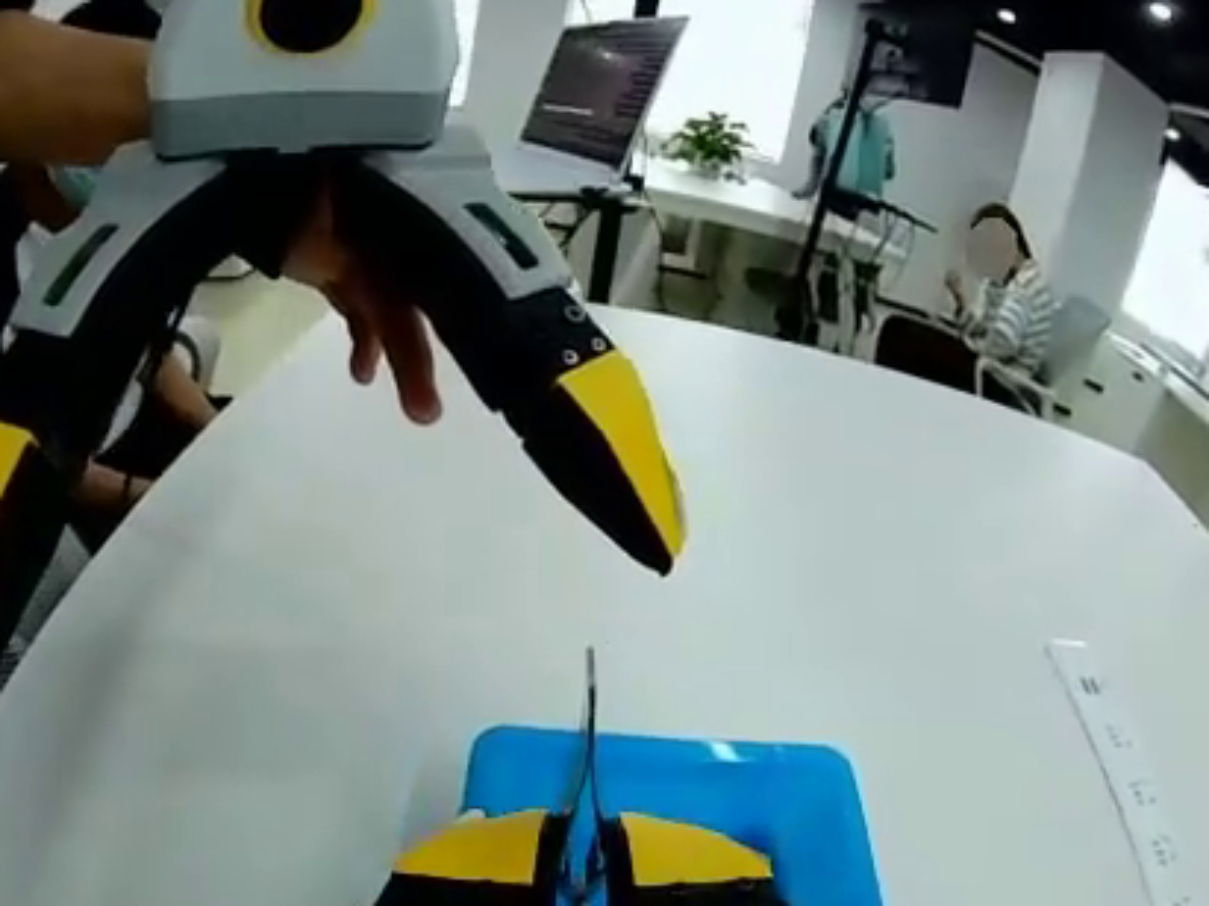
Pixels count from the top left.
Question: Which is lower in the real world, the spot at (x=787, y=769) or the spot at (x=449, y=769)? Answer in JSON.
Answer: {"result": "spot at (x=449, y=769)"}

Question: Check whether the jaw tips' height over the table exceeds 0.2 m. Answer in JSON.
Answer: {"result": false}

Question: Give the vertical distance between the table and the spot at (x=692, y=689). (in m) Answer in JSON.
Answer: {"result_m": 0.000}

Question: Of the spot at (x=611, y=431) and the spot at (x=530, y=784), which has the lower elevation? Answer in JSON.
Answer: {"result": "spot at (x=530, y=784)"}

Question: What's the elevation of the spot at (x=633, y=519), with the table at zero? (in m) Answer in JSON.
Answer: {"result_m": 0.132}

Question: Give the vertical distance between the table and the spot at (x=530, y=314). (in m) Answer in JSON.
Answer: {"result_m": 0.164}

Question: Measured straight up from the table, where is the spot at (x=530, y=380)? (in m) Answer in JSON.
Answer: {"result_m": 0.153}

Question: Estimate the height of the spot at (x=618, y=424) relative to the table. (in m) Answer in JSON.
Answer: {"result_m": 0.148}

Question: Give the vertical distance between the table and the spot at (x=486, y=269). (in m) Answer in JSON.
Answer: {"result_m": 0.171}

